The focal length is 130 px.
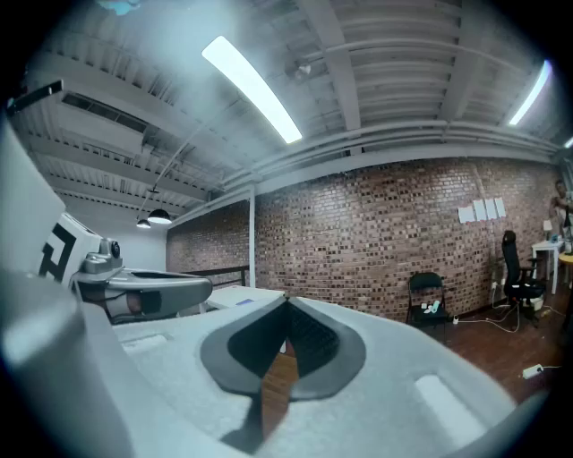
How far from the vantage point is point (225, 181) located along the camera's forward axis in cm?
235.7

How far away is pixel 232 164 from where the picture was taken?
205.3 cm

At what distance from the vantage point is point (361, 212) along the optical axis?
5.836 ft

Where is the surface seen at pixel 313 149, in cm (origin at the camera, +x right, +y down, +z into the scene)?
(37.6, -124.3, 185.3)

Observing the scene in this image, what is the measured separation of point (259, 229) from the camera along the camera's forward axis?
2543 millimetres

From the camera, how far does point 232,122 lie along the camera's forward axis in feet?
5.048

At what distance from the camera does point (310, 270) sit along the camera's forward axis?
6.607ft

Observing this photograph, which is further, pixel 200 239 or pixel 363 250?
pixel 200 239

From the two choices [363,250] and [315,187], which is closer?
[363,250]

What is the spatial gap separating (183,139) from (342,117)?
6.981ft

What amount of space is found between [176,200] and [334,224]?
4.855 m

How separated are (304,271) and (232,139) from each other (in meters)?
2.428

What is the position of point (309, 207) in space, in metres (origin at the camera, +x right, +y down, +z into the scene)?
(0.328, -0.384, 2.143)

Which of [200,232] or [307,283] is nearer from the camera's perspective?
[307,283]

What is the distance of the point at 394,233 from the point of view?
5.083 feet

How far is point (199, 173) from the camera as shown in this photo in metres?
2.583

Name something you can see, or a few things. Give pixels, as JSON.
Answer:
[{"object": "notebook", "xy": [243, 301]}]

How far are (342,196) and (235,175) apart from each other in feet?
6.042
